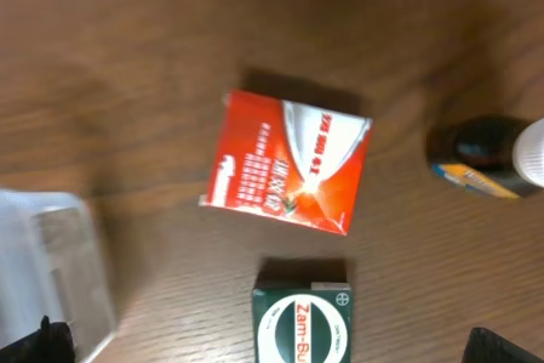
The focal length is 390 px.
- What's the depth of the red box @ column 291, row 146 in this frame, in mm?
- 233 millimeters from the camera.
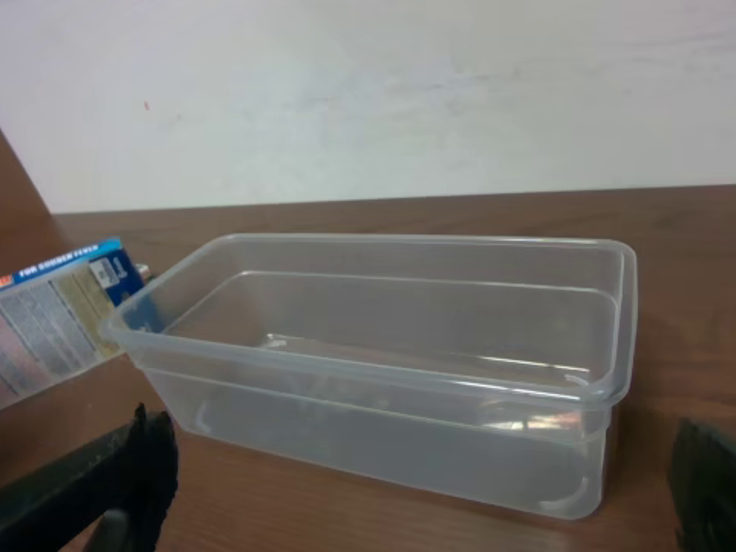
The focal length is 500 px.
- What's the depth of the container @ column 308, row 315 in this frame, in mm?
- 404 millimeters from the camera.
